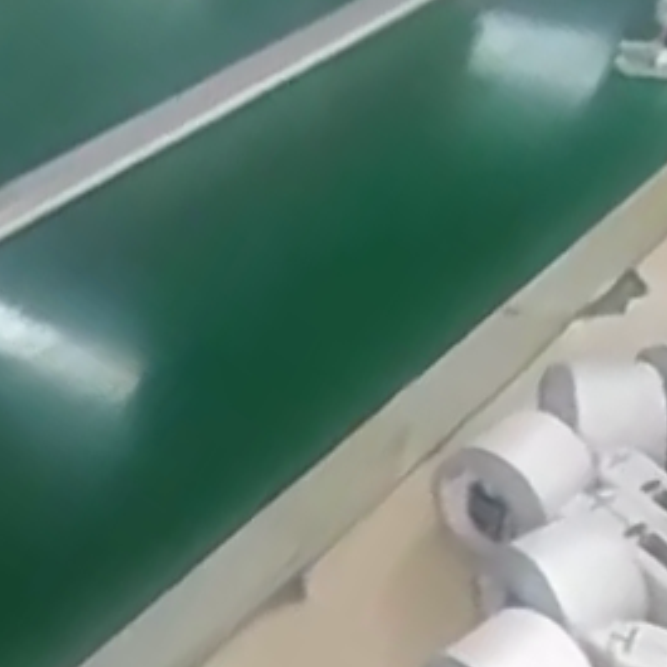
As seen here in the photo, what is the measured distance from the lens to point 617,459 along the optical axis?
620 mm

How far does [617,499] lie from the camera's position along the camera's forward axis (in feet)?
1.969

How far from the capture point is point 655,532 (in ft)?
1.910

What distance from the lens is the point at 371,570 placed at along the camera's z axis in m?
0.617

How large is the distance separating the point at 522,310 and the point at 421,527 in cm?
20.7

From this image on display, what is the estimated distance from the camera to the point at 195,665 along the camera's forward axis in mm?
579

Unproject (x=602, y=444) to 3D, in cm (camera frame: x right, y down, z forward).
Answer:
(11.9, 4.9, 62.7)

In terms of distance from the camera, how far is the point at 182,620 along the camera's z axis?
597mm

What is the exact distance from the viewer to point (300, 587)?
61.5 cm

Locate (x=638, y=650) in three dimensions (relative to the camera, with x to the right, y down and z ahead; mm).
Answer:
(114, 119, 526)

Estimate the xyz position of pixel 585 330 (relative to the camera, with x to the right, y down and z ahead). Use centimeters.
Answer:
(13.7, -0.1, 77.9)

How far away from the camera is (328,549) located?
0.628 metres

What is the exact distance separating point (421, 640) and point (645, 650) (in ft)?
0.323

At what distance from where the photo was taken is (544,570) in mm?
554
